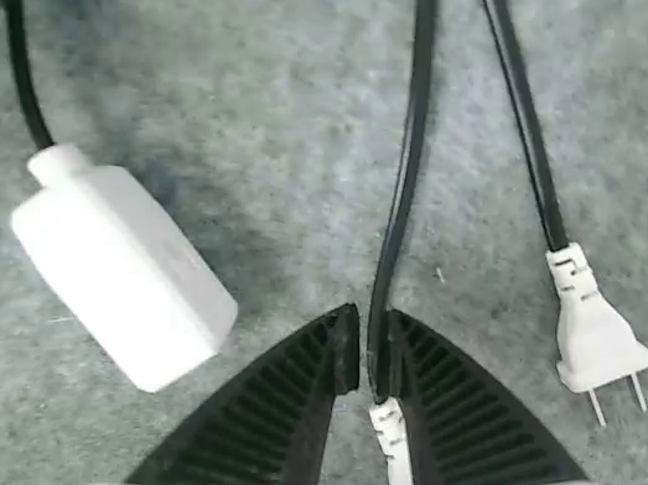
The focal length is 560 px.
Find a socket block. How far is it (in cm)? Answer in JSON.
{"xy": [125, 286], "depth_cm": 12.2}
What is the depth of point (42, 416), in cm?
15.6
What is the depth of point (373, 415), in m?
0.160
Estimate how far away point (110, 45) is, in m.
0.139
